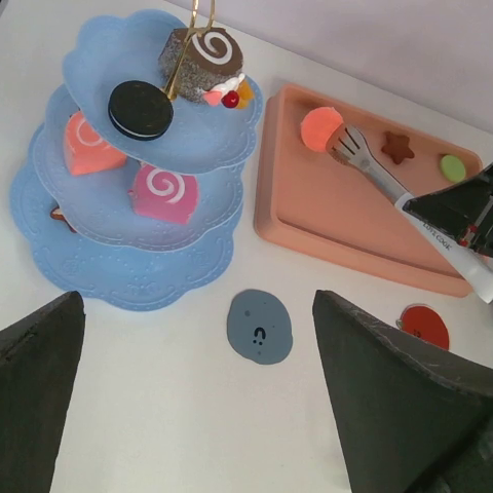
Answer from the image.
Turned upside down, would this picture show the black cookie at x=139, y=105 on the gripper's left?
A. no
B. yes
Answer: A
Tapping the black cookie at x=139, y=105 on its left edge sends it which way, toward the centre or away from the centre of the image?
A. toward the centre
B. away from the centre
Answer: A
